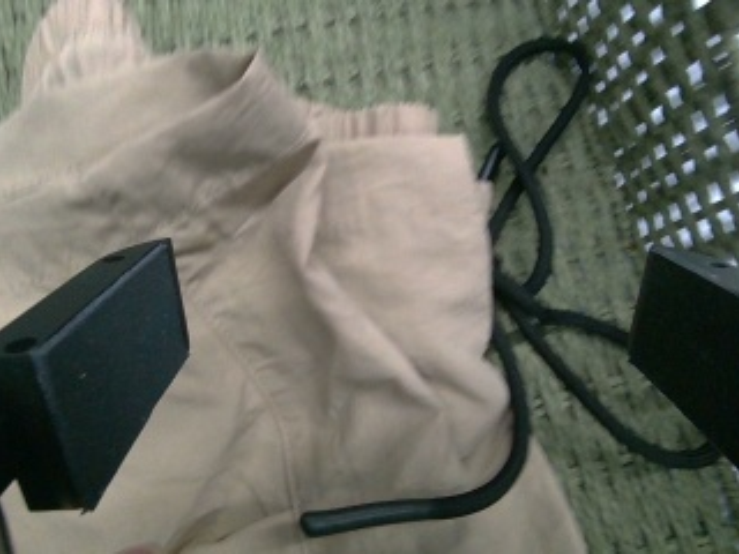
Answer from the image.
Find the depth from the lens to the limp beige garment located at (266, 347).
0.14 meters
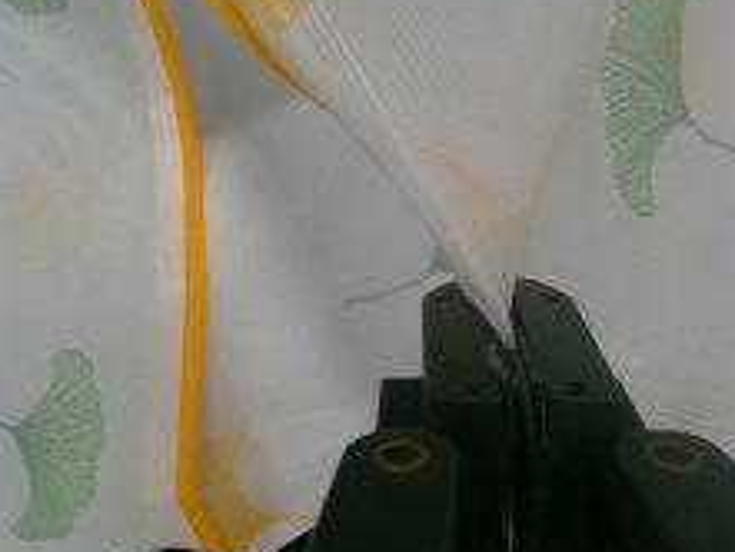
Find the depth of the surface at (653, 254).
0.20 meters
